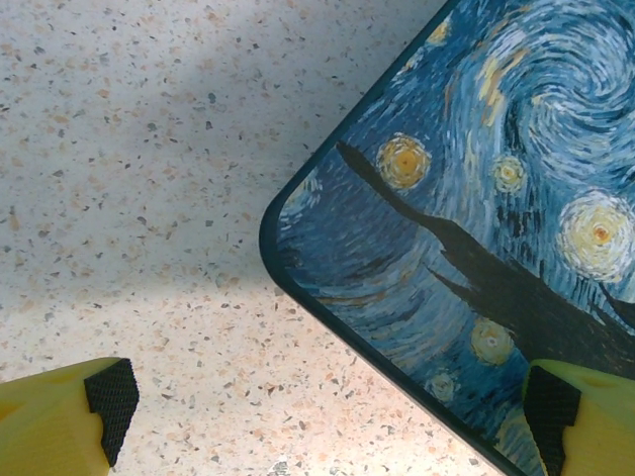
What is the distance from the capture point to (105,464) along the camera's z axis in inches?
3.29

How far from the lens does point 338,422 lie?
15.9 cm

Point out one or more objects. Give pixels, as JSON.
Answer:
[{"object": "lid", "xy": [481, 195]}]

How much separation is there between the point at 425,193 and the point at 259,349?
0.09 m

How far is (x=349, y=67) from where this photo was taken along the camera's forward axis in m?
0.17

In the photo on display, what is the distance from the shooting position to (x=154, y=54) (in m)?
0.16

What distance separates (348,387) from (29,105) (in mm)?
168

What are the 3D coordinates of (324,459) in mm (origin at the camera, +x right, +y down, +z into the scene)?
(3, 89, 157)

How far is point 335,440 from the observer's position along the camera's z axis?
0.518 feet

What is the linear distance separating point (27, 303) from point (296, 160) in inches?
4.57

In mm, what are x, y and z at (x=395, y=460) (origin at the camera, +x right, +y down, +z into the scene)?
(32, 91, 161)

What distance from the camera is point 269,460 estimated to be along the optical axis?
6.05 inches

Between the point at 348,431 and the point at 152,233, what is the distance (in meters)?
0.11

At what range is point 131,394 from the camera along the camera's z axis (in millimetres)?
94

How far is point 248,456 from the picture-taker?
153 mm

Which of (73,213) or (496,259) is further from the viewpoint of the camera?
(73,213)

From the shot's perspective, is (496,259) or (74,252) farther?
(74,252)
